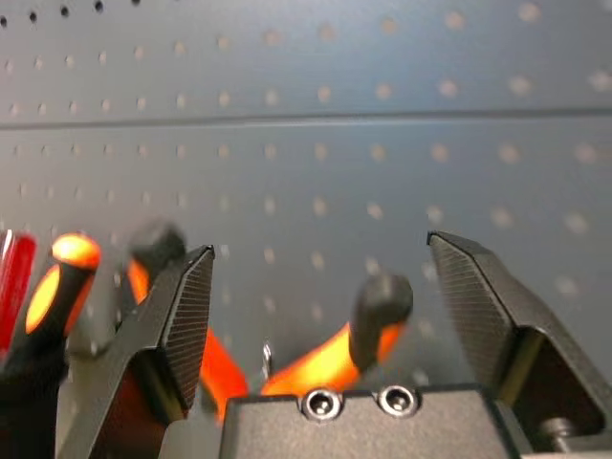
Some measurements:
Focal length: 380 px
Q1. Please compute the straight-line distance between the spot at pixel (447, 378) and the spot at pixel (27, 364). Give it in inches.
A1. 9.0 inches

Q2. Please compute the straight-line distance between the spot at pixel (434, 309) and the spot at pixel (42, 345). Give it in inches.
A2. 8.6 inches

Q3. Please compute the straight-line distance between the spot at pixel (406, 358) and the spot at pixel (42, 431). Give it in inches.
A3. 8.3 inches

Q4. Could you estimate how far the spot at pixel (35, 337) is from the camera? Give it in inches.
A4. 8.3 inches

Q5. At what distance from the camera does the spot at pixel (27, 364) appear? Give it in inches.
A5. 8.1 inches

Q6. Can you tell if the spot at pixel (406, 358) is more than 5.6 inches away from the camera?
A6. Yes

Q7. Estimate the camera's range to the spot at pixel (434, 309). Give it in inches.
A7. 7.9 inches

